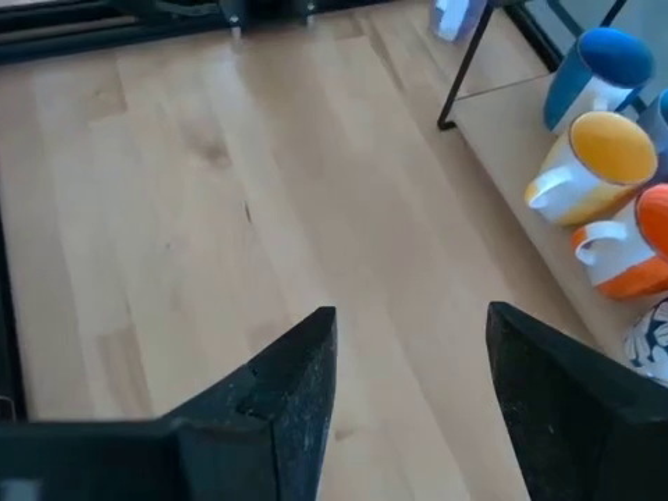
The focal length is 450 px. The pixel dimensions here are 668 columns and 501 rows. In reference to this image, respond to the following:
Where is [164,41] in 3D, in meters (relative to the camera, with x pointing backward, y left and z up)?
(-0.603, 0.218, 0.272)

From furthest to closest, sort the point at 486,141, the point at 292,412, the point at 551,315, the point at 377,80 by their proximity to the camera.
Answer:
the point at 377,80 > the point at 486,141 > the point at 551,315 > the point at 292,412

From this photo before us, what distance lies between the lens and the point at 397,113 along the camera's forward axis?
1.912ft

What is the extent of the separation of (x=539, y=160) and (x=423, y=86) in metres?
0.192

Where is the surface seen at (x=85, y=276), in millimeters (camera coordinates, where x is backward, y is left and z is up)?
(-463, 243, -25)

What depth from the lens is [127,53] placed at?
58.9cm

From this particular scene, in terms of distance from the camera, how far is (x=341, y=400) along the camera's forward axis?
0.427 meters

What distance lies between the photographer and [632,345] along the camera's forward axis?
40.3 centimetres

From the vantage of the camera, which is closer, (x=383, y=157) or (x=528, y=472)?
(x=528, y=472)

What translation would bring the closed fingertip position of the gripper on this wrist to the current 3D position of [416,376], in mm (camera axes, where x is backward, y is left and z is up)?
(-333, -63, -105)

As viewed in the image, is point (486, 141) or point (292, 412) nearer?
point (292, 412)

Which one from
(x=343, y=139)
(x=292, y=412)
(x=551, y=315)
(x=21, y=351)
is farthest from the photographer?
(x=343, y=139)

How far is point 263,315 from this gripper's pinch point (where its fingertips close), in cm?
36.3

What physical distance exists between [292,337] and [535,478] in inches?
2.05

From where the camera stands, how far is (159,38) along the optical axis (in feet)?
1.970

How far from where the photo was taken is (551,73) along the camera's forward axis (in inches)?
25.07

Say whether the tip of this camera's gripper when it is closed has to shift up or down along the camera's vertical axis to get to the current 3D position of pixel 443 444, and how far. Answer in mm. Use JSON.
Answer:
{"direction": "down", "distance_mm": 163}

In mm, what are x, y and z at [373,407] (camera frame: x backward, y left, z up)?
(-426, -38, -148)

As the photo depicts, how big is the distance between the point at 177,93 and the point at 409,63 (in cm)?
30.9

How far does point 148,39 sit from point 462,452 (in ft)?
2.006

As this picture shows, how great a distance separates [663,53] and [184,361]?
8.177 ft

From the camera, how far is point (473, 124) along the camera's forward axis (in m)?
0.525

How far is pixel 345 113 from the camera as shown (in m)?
0.576

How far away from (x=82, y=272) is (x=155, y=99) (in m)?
0.228

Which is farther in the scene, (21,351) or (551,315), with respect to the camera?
(551,315)

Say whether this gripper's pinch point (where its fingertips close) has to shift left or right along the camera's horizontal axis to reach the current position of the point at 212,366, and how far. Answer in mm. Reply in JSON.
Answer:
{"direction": "left", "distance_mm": 132}

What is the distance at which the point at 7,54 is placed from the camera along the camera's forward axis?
1.837ft
